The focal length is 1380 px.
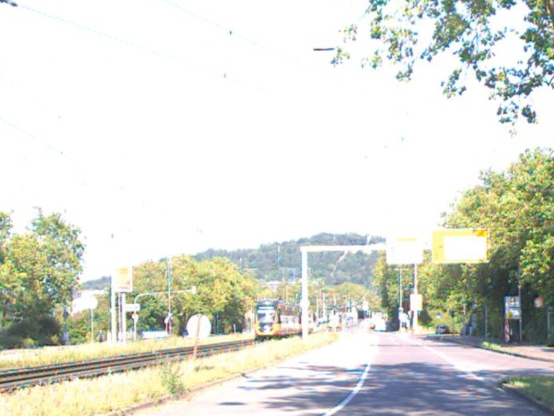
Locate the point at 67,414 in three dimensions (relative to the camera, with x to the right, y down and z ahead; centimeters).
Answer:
(-295, 279, 1987)

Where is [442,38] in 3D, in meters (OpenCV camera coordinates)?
(2.98, -2.90, 25.02)

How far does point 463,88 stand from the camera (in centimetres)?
2640

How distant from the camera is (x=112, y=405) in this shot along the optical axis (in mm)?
22098

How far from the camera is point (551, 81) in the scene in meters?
29.4

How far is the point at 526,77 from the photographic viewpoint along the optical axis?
29.6 m

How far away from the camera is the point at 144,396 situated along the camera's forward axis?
25495mm

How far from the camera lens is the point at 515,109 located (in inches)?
1175

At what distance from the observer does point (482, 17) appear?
26462 millimetres

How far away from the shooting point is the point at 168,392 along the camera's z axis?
27386 mm

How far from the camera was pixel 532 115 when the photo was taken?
2991 cm
